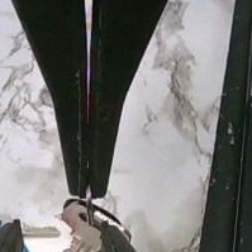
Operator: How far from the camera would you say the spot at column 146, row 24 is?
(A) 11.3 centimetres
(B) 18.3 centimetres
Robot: A
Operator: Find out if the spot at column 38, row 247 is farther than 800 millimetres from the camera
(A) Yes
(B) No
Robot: B
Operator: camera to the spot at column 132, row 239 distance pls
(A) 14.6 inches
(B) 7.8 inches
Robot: A
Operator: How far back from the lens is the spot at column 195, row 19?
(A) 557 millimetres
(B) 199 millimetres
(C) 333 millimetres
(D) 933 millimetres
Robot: A
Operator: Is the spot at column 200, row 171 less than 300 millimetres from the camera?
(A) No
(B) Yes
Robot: A
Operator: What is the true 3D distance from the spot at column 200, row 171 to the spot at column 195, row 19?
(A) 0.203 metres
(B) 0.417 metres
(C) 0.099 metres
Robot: A
